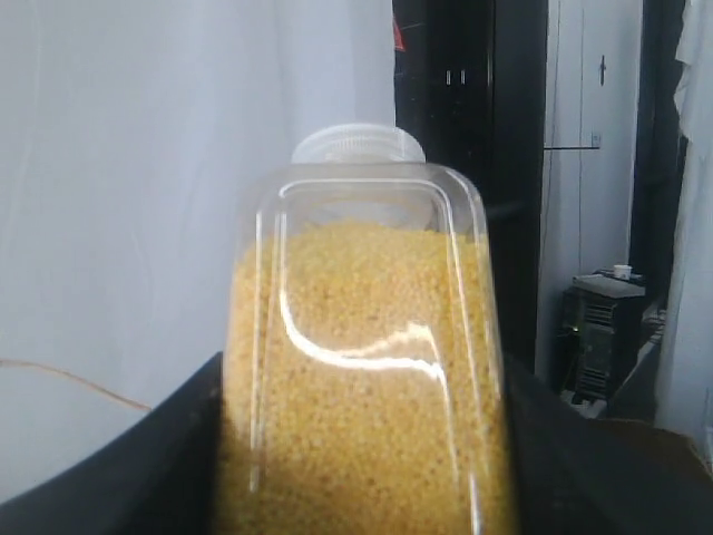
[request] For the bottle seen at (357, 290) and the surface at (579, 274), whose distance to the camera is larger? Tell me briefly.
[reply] The surface at (579, 274), I'd say.
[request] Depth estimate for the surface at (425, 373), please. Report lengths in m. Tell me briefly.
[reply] Somewhere near 0.10 m.
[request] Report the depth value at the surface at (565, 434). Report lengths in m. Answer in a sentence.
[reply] Its depth is about 0.08 m.
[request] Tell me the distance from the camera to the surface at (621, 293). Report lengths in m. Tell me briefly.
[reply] 2.22 m.
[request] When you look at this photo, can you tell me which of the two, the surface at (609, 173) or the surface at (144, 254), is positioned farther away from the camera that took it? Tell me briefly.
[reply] Farther: the surface at (609, 173)
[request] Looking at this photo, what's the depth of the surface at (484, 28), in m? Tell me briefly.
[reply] Estimated at 2.17 m.
